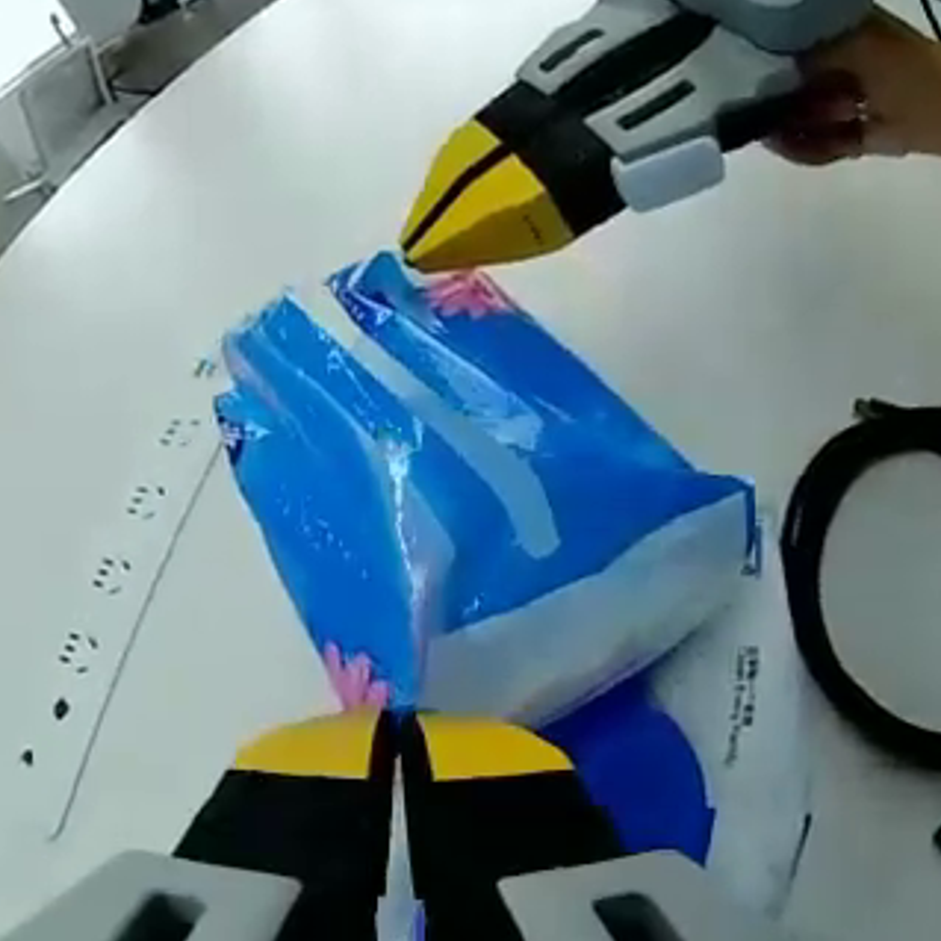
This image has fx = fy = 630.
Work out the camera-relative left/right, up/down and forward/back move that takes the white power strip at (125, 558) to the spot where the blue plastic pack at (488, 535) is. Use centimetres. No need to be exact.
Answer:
right by 16 cm, up by 5 cm and back by 17 cm
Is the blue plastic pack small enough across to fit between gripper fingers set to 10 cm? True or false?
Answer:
true
